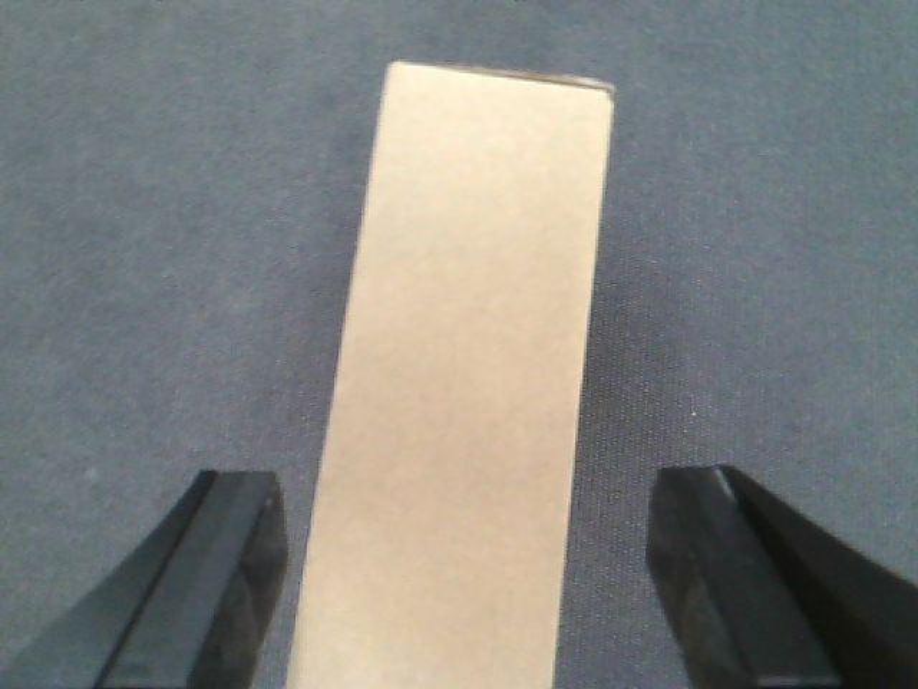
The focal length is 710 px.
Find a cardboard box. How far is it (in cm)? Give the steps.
Location: (432, 580)
Opposite edges: (337, 373), (577, 398)
Size in pixels = √((577 − 337)² + (398 − 373)²) = 241 px
Actual size ≈ 5.2 cm
Distance from the camera = focal length × actual size / size in pixels = 710 × 5.2 / 241 = 15.3 cm
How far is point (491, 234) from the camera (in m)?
0.16
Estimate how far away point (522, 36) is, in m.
0.33
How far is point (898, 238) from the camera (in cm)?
31.3
